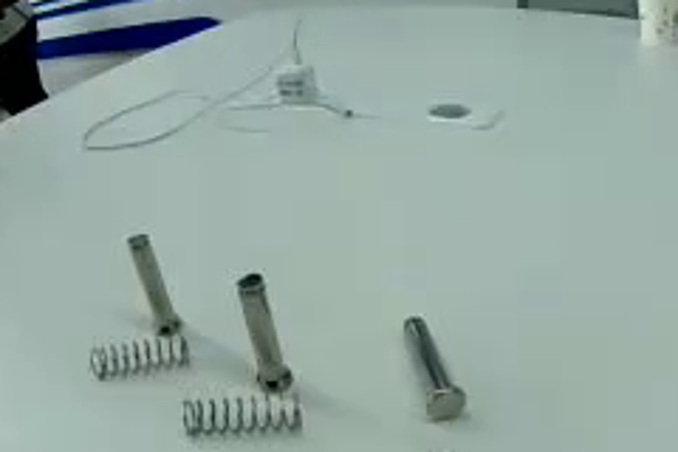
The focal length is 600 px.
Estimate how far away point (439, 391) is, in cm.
23.5
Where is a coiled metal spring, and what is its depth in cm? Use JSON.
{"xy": [250, 413], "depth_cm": 25.2}
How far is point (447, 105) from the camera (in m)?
0.558
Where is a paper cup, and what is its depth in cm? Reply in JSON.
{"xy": [659, 4], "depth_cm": 66.9}
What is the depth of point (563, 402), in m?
0.233
